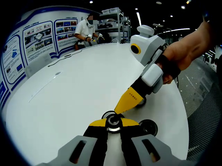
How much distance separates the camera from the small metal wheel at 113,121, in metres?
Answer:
approx. 0.122 metres
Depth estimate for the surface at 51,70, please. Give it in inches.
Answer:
approx. 17.0 inches
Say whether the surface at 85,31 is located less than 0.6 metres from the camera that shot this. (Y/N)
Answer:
N
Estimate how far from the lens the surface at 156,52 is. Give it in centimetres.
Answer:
approx. 10.4 centimetres
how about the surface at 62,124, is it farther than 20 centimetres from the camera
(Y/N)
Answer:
N
